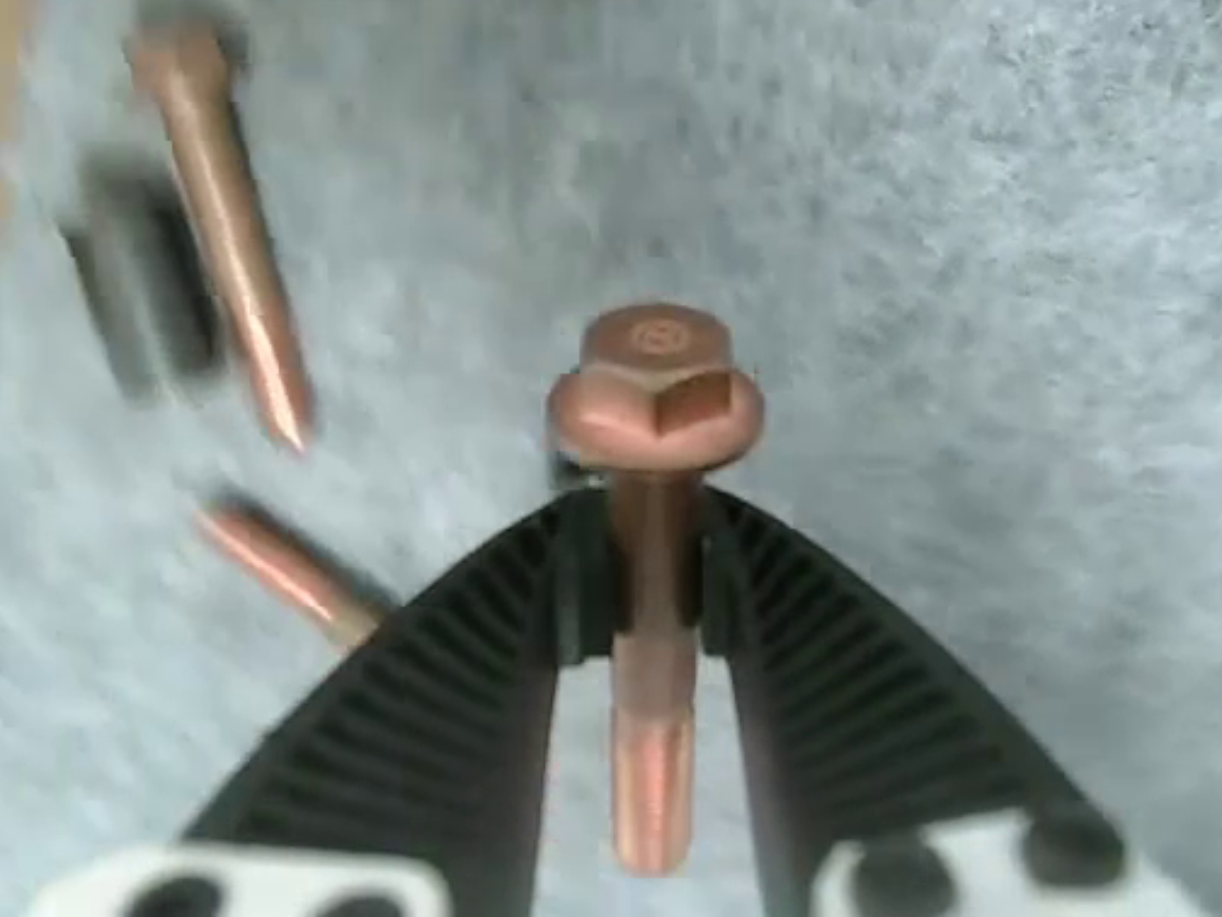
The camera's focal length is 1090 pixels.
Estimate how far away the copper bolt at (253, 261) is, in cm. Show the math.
Real span ≈ 6.9 cm
Opposite edges: (166, 31), (312, 417)
Apparent span = √((312 − 166)² + (417 − 31)²) = 413 px
Distance from the camera = focal length × real span / apparent span = 1090 × 6.9 / 413 = 18.2 cm
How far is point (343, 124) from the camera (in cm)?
18.7
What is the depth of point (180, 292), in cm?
18.6
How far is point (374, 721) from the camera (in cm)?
9.0
